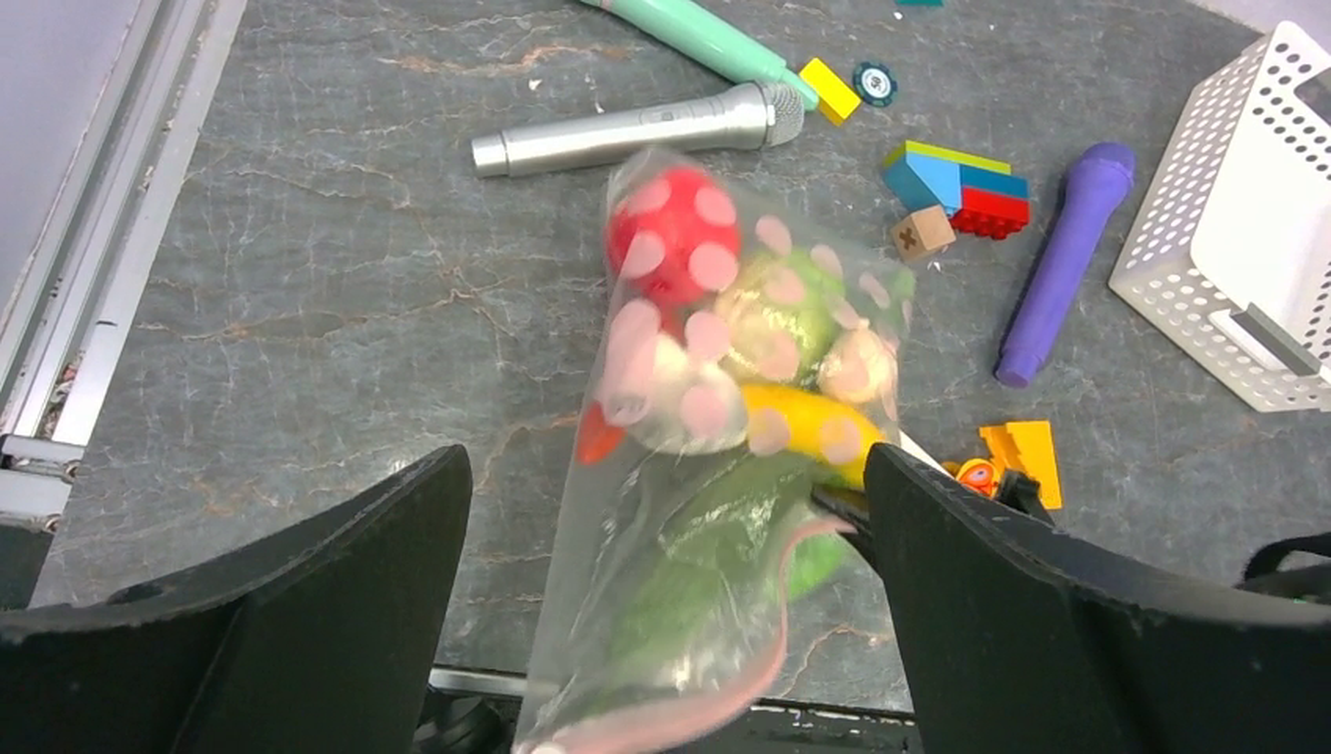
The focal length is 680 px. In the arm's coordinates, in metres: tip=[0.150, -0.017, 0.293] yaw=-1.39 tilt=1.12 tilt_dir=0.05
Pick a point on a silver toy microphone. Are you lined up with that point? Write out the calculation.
Silver toy microphone: pixel (746, 118)
Where the gripper would land, going straight down: (545, 508)
Offset right in the image ≈ 0.122 m
Offset up in the image ≈ 0.262 m
Image right, in the arm's axes = (cos(yaw), sin(yaw)) = (cos(-1.39), sin(-1.39)) = (0.180, -0.984)
Image up, in the arm's axes = (-sin(yaw), cos(yaw)) = (0.984, 0.180)
Move = offset right · image right + offset up · image up = 0.122 · (0.180, -0.984) + 0.262 · (0.984, 0.180) = (0.280, -0.073) m
Goal = tip + move = (0.150, -0.017) + (0.280, -0.073) = (0.430, -0.090) m
Length of the move = √(0.280² + (-0.073)²) = 0.289 m
Lined up (within 0.02 m)? 0.289 ≥ 0.02, so no
